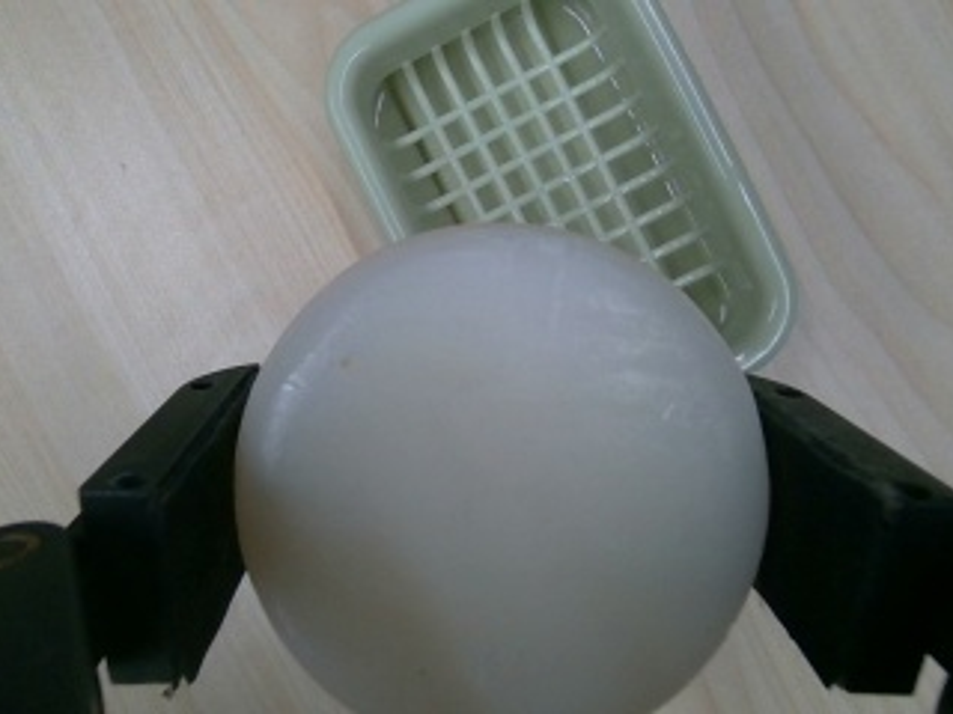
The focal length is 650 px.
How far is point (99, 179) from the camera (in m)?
0.201
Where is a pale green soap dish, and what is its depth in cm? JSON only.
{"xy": [564, 135], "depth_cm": 17.4}
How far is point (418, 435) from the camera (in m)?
0.072
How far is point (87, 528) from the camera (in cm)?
6.5
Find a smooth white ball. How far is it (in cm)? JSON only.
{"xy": [504, 477], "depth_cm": 7.1}
